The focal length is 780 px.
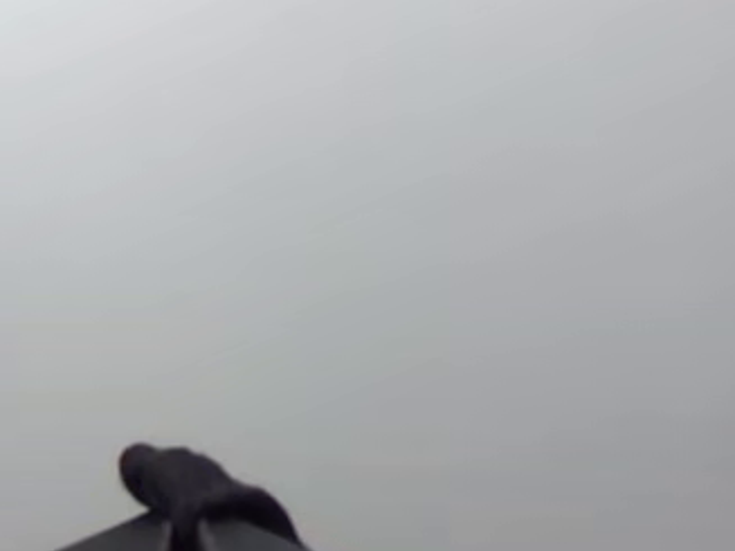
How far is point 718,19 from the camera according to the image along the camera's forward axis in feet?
2.02

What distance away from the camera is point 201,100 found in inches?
21.02

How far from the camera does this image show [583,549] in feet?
1.63

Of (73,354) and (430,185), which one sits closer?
(73,354)

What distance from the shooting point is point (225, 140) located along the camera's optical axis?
0.53 metres

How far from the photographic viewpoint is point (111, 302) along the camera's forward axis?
0.49 metres

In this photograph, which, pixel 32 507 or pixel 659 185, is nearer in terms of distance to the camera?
pixel 32 507

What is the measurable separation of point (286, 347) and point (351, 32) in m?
0.24

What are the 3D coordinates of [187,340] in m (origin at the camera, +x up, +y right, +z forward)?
(-0.043, -0.117, 0.495)

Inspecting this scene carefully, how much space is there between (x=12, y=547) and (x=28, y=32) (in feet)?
1.25

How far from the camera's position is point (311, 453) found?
0.49 meters

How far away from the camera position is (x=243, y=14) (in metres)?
0.55

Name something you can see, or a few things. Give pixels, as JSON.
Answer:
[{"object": "shirt", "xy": [194, 486]}]

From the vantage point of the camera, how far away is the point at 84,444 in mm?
472

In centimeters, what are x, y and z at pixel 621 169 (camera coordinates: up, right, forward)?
(8.0, 19.5, 56.5)

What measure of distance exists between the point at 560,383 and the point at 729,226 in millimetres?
197

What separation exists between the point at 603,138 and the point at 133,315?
369 millimetres
